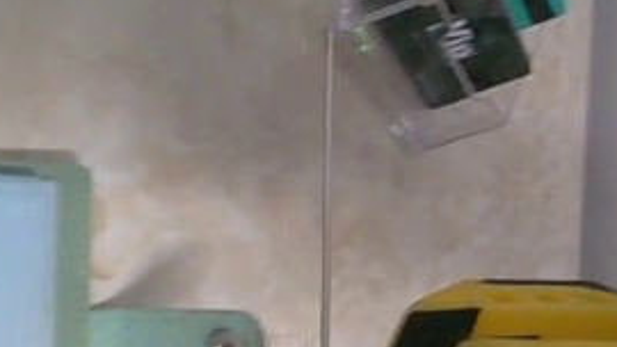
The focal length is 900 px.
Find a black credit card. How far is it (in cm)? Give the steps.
Position in the image: (460, 55)
Opposite edges: (395, 58), (504, 10)
Span in the image = sqrt((504 - 395)**2 + (58 - 10)**2) = 119 px
True span ~ 5.3 cm
Distance from the camera = focal length * true span / span in the image = 900 * 5.3 / 119 = 40.1 cm
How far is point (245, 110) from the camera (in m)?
0.323
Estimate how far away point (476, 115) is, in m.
0.439
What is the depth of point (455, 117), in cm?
43.7
